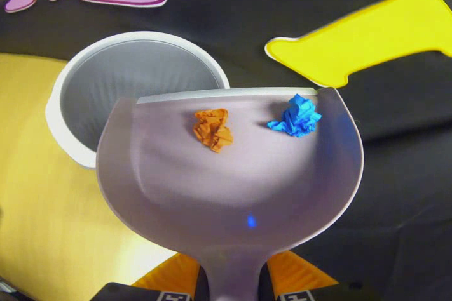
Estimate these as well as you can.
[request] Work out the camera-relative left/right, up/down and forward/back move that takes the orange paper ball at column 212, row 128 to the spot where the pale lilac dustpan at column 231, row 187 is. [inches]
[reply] Right 0.6 inches, down 2.1 inches, back 0.2 inches.
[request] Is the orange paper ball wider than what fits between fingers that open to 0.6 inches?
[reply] Yes.
